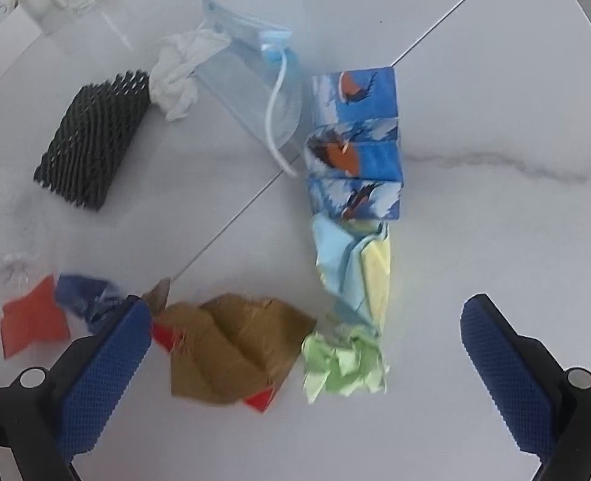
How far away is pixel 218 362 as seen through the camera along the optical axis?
0.18 m

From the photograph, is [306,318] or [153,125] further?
[153,125]

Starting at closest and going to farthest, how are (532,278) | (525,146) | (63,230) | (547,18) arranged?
(532,278)
(525,146)
(547,18)
(63,230)

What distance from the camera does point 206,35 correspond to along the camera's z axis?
277 millimetres

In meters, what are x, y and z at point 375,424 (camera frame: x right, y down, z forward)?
(0.039, 0.094, 0.171)

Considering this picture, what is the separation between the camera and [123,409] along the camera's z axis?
8.49 inches

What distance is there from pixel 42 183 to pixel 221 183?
0.741ft

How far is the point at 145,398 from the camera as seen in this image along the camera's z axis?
0.21 metres

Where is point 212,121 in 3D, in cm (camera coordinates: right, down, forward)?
(-6.4, -9.0, 27.4)

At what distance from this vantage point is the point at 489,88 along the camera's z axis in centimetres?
21.1

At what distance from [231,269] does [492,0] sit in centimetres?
29.5

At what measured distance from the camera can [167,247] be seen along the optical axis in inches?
9.71

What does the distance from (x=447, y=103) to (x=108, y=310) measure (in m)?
0.26

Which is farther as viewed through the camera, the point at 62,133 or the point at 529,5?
the point at 62,133

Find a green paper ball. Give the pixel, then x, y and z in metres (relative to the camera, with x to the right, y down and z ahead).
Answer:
[344, 366], at (0.022, 0.058, 0.164)

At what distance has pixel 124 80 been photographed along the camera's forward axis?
28.5 cm

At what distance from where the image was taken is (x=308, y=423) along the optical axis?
0.596 feet

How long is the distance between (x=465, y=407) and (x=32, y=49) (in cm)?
81.1
